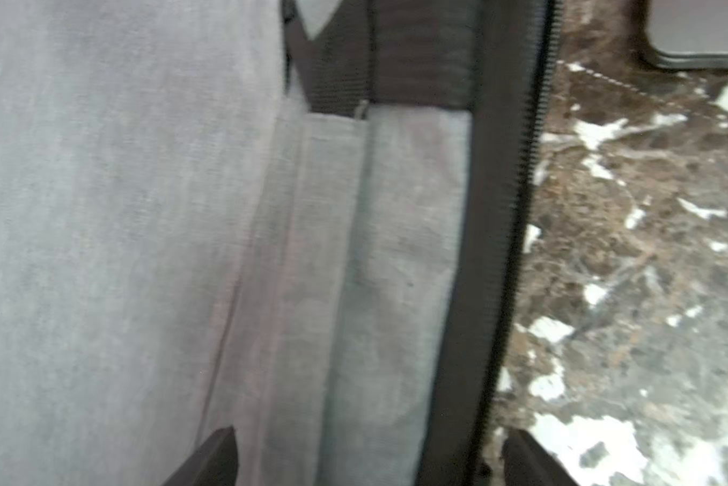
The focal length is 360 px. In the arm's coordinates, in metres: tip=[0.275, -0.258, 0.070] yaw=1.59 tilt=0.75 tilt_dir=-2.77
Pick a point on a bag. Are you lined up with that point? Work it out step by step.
Bag: pixel (88, 255)
Where the gripper would land, going straight down: (414, 403)
Gap right in the picture ~ -0.121 m
Gap up in the picture ~ 0.056 m
Picture right, in the arm's axes = (cos(yaw), sin(yaw)) = (cos(1.59), sin(1.59)) = (-0.019, 1.000)
Picture up, in the arm's axes = (-sin(yaw), cos(yaw)) = (-1.000, -0.019)
Move = gap right * picture right + gap up * picture up = -0.121 * (-0.019, 1.000) + 0.056 * (-1.000, -0.019) = (-0.054, -0.122) m
New position = tip + move = (0.275, -0.258) + (-0.054, -0.122) = (0.221, -0.380) m
Distance to move = sqrt((-0.054)**2 + (-0.122)**2) = 0.133 m
Lined up (within 0.02 m)? 0.133 >= 0.02, so no
